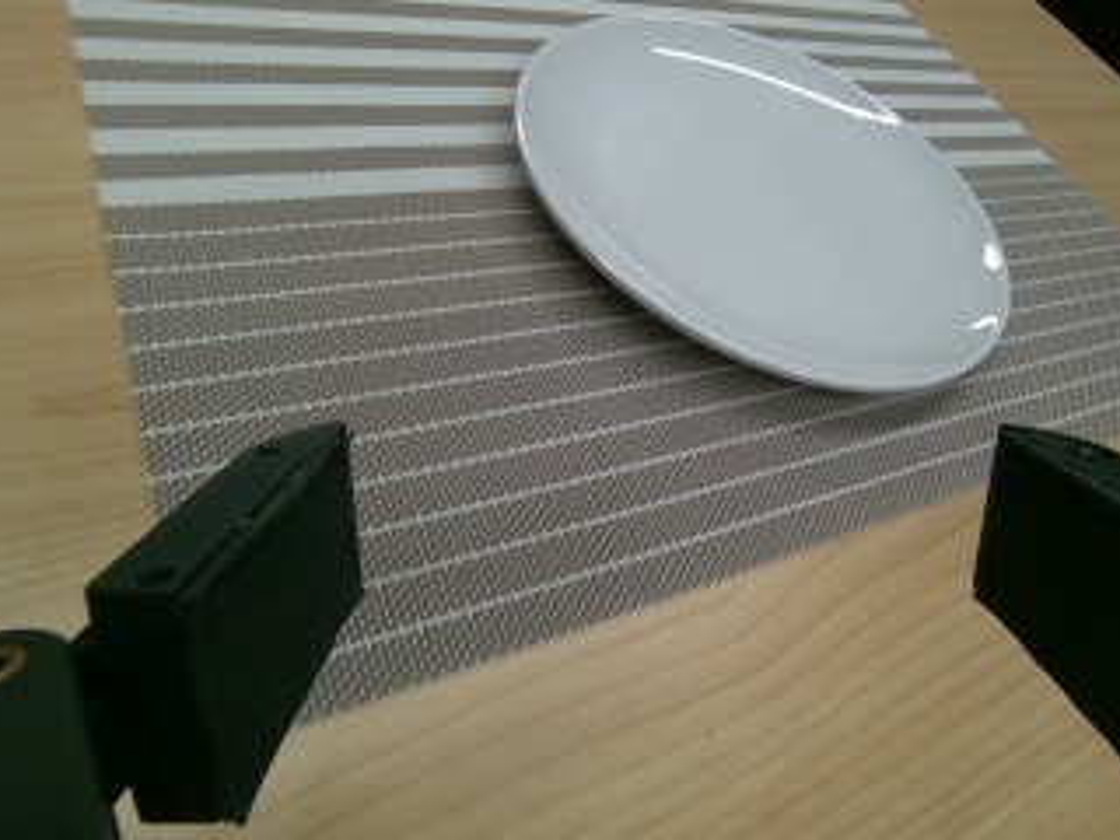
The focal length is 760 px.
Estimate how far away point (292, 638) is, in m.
0.077
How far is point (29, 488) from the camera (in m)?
0.159
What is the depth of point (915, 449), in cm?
25.2
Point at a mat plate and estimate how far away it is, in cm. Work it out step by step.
Pixel: (761, 194)
Endpoints: (528, 64), (996, 344)
Size in pixels = √((996 - 528)² + (344 - 64)²) = 545 px
Actual size ≈ 19.7 cm
Distance = focal length · actual size / size in pixels = 760 · 19.7 / 545 = 27.5 cm
